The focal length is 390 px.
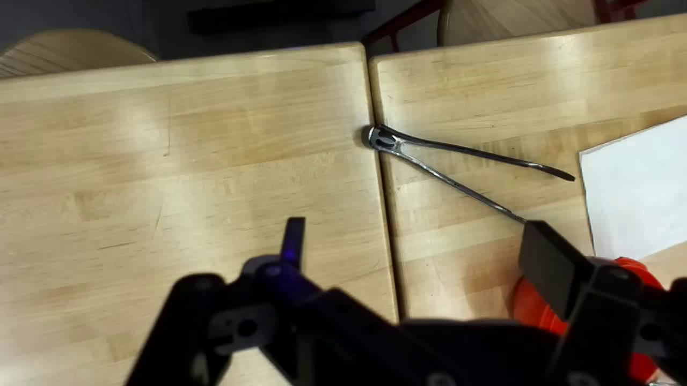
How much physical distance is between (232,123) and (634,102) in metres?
0.426

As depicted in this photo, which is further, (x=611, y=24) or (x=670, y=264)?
(x=670, y=264)

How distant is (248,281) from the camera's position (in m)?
0.116

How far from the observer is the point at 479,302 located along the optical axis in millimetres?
425

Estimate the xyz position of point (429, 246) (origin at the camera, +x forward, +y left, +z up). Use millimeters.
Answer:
(404, -88, -54)

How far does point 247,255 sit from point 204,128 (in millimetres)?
122

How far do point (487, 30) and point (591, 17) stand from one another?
0.229m

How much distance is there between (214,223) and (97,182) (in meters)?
0.100

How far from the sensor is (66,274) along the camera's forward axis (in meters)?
0.337

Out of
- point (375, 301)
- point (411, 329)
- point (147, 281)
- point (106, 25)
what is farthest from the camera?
point (106, 25)

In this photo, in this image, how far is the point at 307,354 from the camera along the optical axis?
9.6cm

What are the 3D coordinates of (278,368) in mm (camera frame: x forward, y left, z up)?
(110, 18, -49)

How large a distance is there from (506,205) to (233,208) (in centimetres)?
27.9

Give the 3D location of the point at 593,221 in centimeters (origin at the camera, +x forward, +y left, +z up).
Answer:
(43.7, -27.7, -3.1)

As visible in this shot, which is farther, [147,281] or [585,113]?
[585,113]

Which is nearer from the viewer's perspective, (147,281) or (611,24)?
(147,281)

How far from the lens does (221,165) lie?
0.352 m

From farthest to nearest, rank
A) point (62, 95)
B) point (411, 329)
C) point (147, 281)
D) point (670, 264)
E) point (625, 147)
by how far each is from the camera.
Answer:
point (670, 264) > point (625, 147) > point (147, 281) > point (62, 95) > point (411, 329)

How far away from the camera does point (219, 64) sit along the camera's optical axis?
34.1 centimetres

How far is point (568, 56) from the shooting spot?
411 mm

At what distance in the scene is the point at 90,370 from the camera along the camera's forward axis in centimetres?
35.1

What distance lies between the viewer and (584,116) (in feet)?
1.386

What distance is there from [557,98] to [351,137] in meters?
0.227
